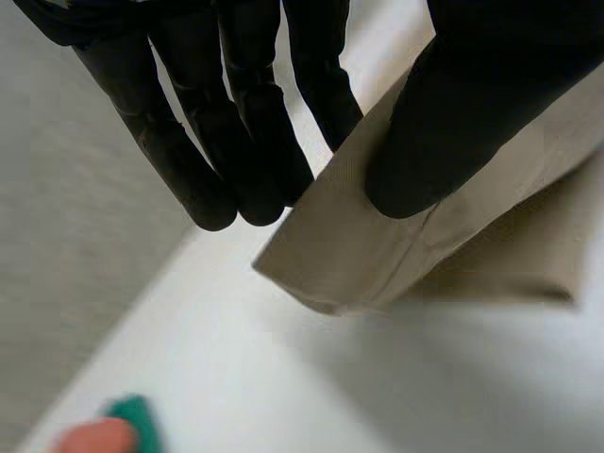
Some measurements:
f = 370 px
1. Between the point at (465, 325) and the point at (318, 157), what's closest to the camera? Use a full sentence.
Looking at the point at (465, 325) and the point at (318, 157), the camera sits closer to the point at (465, 325).
2. Under 400 millimetres from the camera, the point at (28, 146)? Write 1 for yes and 0 for no.
0
3. Hey, which is nearer the camera, the point at (10, 119) or the point at (382, 414)? Use a full sentence.
The nearer to the camera, of the point at (10, 119) and the point at (382, 414), is the point at (382, 414).
4. Is the point at (379, 417) nearer to the camera than the point at (363, 29), or the other way round? Use a full sentence.
Of the point at (379, 417) and the point at (363, 29), the one nearer the lens is the point at (379, 417).
